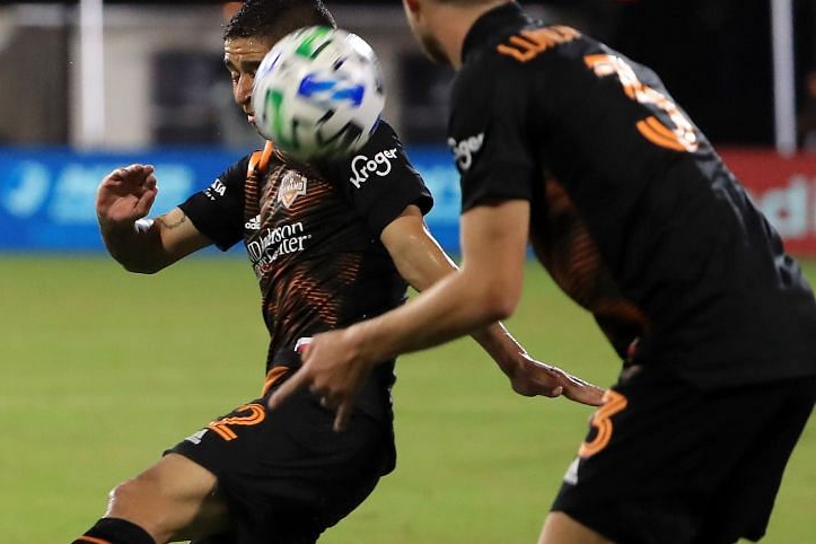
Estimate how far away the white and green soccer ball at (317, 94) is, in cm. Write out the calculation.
Opposite edges: (317, 26), (317, 162)
Physical size ≈ 28.4 cm
Apparent size = 162 - 26 = 136 px
Focal length ≈ 6080 px
Depth = focal length * physical size / apparent size = 6080 * 28.4 / 136 = 1269.6 cm
